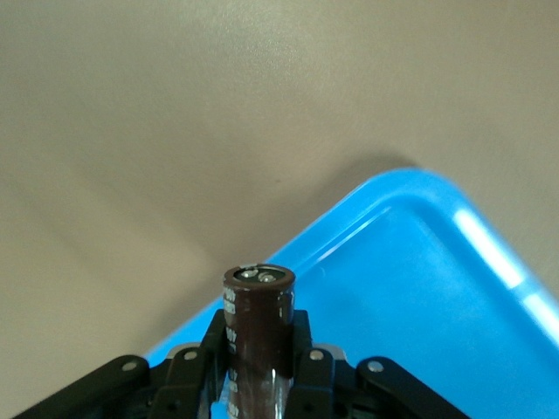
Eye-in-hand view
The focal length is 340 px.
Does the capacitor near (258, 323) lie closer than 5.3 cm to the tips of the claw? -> yep
